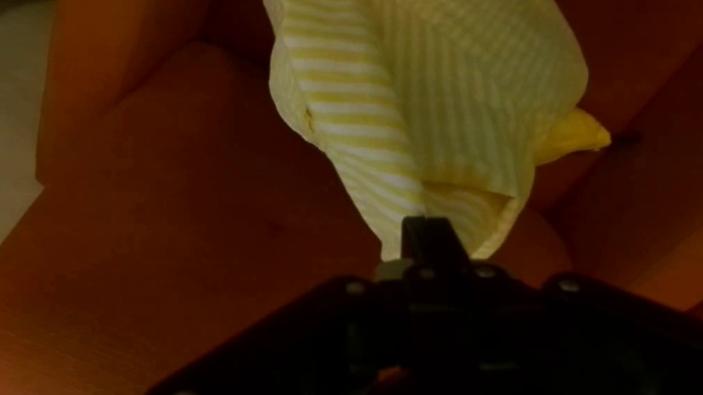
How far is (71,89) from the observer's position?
48.1 cm

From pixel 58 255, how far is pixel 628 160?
0.64 metres

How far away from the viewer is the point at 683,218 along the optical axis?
548 millimetres

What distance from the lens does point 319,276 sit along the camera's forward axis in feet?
1.56

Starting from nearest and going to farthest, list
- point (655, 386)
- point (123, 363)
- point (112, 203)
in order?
1. point (655, 386)
2. point (123, 363)
3. point (112, 203)

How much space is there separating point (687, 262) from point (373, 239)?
1.095ft

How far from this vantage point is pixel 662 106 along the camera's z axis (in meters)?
0.63

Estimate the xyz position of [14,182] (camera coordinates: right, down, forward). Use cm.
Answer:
(-38.6, -1.7, 57.5)

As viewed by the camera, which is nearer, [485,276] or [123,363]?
[485,276]

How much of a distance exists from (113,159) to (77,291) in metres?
0.12

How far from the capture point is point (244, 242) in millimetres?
465

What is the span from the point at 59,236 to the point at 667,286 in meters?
0.61

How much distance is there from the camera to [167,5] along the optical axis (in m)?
0.49

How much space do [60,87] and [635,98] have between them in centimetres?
65.5

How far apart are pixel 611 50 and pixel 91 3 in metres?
0.57

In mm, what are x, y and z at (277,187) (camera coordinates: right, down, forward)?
(-75, -11, 518)

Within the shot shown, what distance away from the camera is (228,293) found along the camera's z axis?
1.427 feet

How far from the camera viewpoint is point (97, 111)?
0.49 meters

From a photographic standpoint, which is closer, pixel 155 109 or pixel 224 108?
pixel 155 109

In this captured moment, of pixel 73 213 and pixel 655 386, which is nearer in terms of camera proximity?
pixel 655 386

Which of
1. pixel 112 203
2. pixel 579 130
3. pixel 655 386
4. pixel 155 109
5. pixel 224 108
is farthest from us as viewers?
pixel 579 130

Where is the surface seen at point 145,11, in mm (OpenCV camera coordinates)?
(-183, -166, 447)

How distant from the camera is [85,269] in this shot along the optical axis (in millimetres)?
403
